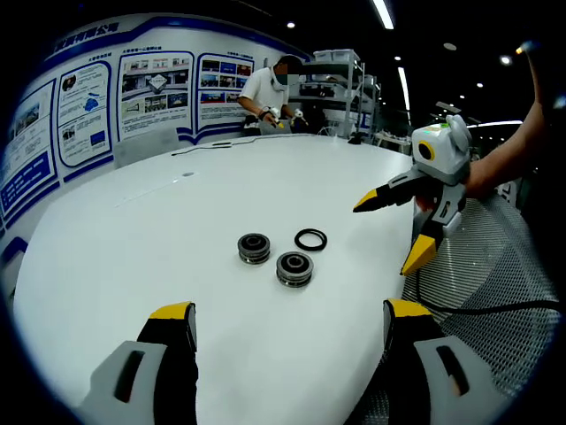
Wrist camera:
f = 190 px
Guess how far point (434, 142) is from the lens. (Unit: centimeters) The depth is 15.1 centimeters.
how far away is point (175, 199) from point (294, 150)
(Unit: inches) Somewhere around 25.9 inches.
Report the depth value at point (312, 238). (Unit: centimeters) I'd estimate 28.1 centimeters.
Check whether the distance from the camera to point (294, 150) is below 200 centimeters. yes
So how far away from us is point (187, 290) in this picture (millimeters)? Close to 181 millimeters.
